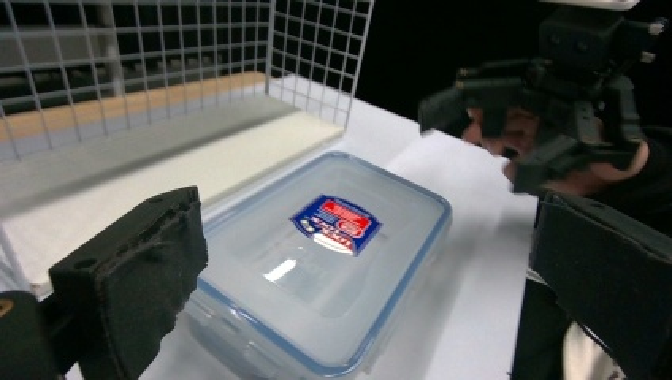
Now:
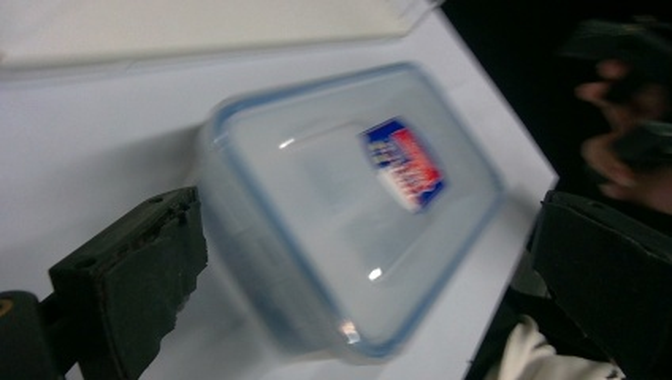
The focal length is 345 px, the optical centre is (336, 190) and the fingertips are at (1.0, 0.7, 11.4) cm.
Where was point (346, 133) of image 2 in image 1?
[281, 221]
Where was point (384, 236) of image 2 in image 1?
[329, 281]
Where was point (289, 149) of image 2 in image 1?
[234, 251]
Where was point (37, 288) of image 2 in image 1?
out of view
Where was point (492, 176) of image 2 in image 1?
[434, 198]
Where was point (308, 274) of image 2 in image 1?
[266, 330]
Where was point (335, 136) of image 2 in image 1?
[272, 227]
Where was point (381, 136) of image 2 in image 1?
[311, 212]
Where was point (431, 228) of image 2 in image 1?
[377, 259]
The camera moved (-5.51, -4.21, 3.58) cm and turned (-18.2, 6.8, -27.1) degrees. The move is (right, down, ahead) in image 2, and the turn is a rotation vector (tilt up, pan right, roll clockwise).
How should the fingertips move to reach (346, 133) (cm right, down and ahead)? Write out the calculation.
In image 1: (281, 221)
Lens distortion: small
With the camera's turn undone = (281, 221) rotated by (18.2, -6.8, 27.1) degrees = (254, 72)
Disparity in x = 254 - 346 = -92 px
Pixels from centre = 254 - 336 = -82 px
Depth = (focal length * move right - pixels from centre * move ahead) / disparity = (345 * (-5.51) - (-82) * 3.58) / (-92) = (-1900.95 - (-293.56)) / (-92) = -1607.39 / (-92) = 17.5 cm
Right of the camera = (x - centre x) * depth / focal length = (346 - 336) * 17.5 / 345 = 0.5 cm
Down from the camera = (y - centre y) * depth / focal length = (133 - 190) * 17.5 / 345 = -2.9 cm
From the fingertips = (right, down, depth) - fingertips = (0.5, -2.9, 17.5) - (1.0, 0.7, 11.4) = (-0.5, -3.6, 6.1) cm
If I closed now, would that point be between the fingertips? no
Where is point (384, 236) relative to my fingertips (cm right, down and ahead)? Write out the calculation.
In image 1: (329, 281)
Lens distortion: small
With the camera's turn undone = (329, 281) rotated by (18.2, -6.8, 27.1) degrees = (275, 151)
Disparity in x = 275 - 384 = -109 px
Pixels from centre = 275 - 336 = -61 px
Depth = (focal length * move right - pixels from centre * move ahead) / disparity = (345 * (-5.51) - (-61) * 3.58) / (-109) = (-1900.95 - (-218.38)) / (-109) = -1682.57 / (-109) = 15.4 cm
Right of the camera = (x - centre x) * depth / focal length = (384 - 336) * 15.4 / 345 = 2.1 cm
Down from the camera = (y - centre y) * depth / focal length = (236 - 190) * 15.4 / 345 = 2.1 cm
From the fingertips = (right, down, depth) - fingertips = (2.1, 2.1, 15.4) - (1.0, 0.7, 11.4) = (1.1, 1.4, 4.0) cm
If I closed now, would that point be between the fingertips? no
